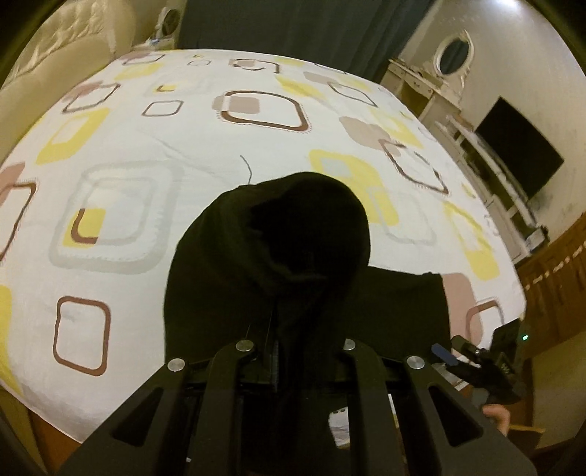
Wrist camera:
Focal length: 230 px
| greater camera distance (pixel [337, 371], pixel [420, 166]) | pixel [420, 166] |
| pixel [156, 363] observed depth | 0.19 m |
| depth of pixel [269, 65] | 0.84 m |
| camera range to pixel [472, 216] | 0.59 m |
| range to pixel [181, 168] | 0.35 m |
